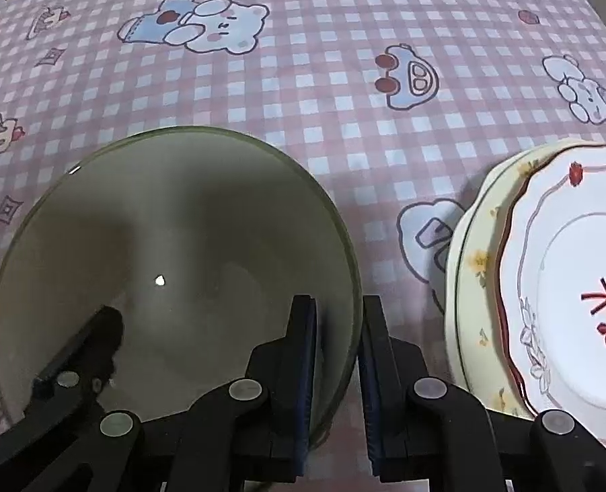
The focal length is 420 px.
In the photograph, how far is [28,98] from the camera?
0.285m

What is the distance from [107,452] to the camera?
6.5 centimetres

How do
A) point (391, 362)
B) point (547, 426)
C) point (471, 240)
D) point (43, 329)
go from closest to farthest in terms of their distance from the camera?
point (547, 426) < point (391, 362) < point (43, 329) < point (471, 240)

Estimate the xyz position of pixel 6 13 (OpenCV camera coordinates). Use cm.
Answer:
(-36.6, -26.3, 34.4)

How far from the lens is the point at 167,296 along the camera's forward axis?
0.168 m

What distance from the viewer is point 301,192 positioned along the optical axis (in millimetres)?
132

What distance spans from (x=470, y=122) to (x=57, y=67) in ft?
1.133

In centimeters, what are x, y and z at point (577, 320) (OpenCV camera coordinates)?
(14.0, 4.2, 17.8)

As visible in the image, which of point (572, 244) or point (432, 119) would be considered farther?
point (432, 119)

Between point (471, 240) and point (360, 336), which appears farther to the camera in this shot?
point (471, 240)

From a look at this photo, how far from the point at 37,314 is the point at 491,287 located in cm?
18.6

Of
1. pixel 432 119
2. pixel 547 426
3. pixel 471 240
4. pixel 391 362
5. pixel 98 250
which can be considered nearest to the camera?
pixel 547 426

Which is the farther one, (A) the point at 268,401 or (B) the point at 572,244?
(B) the point at 572,244

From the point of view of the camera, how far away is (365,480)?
18.0cm

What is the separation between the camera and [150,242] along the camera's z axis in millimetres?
161

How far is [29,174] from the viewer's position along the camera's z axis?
25.5cm

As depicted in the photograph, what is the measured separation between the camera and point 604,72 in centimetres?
28.0

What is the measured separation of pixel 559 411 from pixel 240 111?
0.252 metres

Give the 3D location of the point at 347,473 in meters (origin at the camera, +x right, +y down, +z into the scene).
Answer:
(0.020, 0.113, 0.182)

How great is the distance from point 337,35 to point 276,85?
0.235 feet

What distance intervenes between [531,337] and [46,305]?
0.197m

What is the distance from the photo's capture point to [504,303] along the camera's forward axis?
0.517 feet

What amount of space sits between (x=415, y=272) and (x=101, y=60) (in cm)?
29.8
